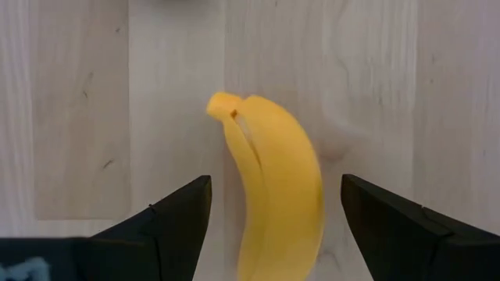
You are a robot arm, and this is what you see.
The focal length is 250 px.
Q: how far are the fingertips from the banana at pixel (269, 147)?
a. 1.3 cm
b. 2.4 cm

b. 2.4 cm

